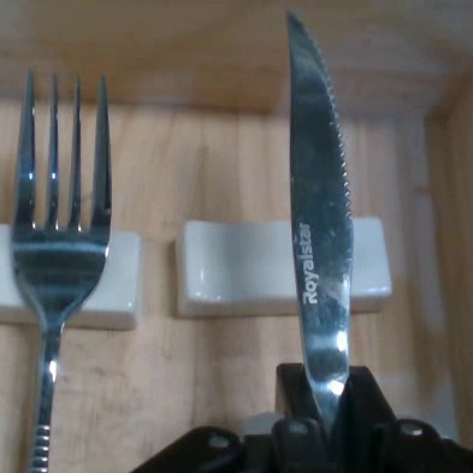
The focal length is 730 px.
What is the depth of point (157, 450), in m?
0.239
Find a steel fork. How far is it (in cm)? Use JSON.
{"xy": [59, 259], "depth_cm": 23.4}
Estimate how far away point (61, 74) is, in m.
0.267
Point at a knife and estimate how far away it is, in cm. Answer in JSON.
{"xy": [320, 229], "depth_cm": 18.0}
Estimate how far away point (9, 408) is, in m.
0.241
